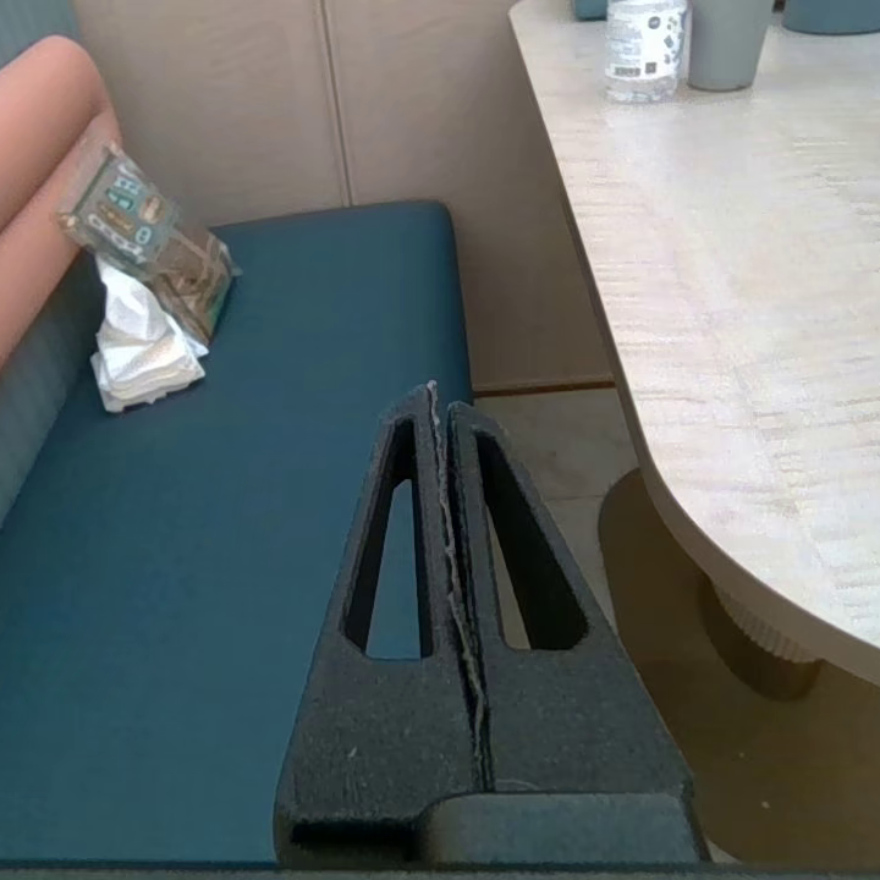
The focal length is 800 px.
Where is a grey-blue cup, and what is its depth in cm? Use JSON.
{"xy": [721, 40], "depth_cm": 72.5}
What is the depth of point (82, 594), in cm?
77.7
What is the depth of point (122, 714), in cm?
66.6
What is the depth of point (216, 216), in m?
1.458
